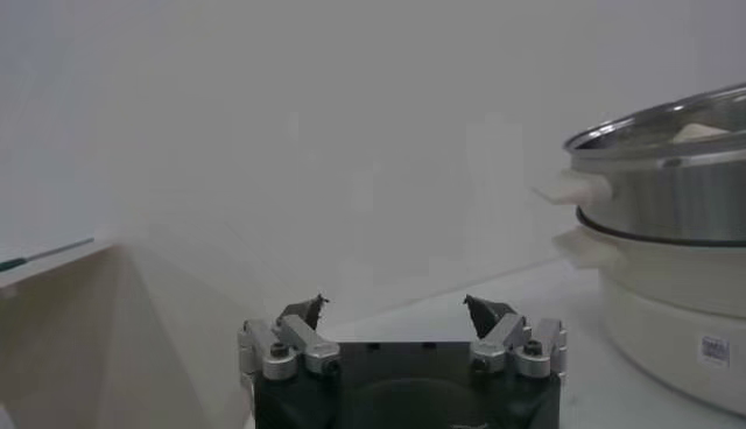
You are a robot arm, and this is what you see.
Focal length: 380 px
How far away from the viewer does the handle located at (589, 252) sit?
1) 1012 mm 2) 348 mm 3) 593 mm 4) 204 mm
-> 2)
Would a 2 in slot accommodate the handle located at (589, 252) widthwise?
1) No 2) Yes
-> 2)
